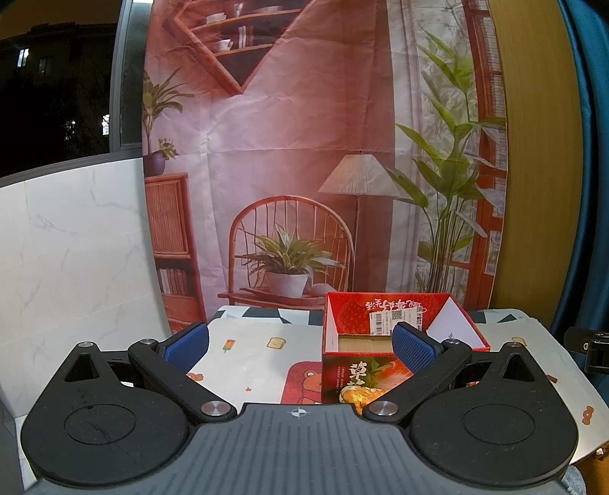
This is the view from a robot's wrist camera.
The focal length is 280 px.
(1) between the point at (x=236, y=292) and the point at (x=320, y=181) which is further from camera
Solution: The point at (x=236, y=292) is further away.
(2) Can you estimate how far the point at (x=385, y=222) is from the point at (x=236, y=292)?
Solution: It comes to 0.557 meters.
(3) closer to camera: the point at (x=168, y=384) or the point at (x=385, y=222)?
Solution: The point at (x=168, y=384), by the look of it.
(4) Say the depth of the point at (x=135, y=76).
Solution: Roughly 1.007 meters from the viewpoint.
(5) Find the distance between the point at (x=496, y=142) and the camera.
Solution: Estimated at 0.684 meters.
(6) Roughly how far is the point at (x=320, y=181) from the point at (x=238, y=338) in the actual scene?
Solution: It's about 0.500 meters.
(7) The point at (x=135, y=76) from the point at (x=168, y=384), distance?
Solution: ~1.514 meters
